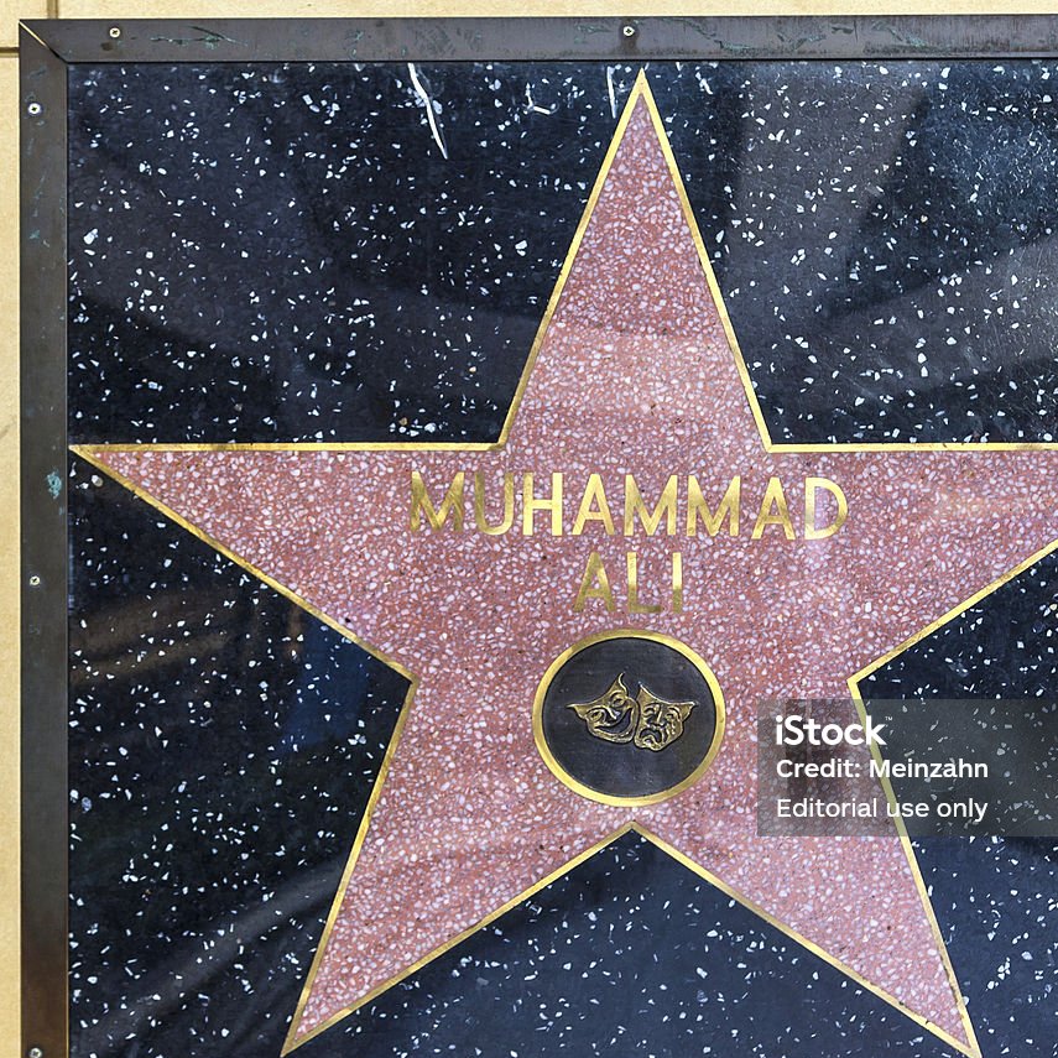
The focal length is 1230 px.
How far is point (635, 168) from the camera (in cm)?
99.6
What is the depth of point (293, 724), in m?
0.99
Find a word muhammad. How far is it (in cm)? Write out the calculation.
Pixel: (626, 517)
Edge pixels: (410, 514), (847, 517)
Size in the image = sqrt((847 - 410)^2 + (517 - 514)^2) = 437 px
Actual size: about 35.1 cm
Distance from the camera = focal length * actual size / size in the image = 1230 * 35.1 / 437 = 98.8 cm
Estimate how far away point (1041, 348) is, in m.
0.99
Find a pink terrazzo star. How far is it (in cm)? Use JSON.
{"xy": [522, 613], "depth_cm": 99.2}
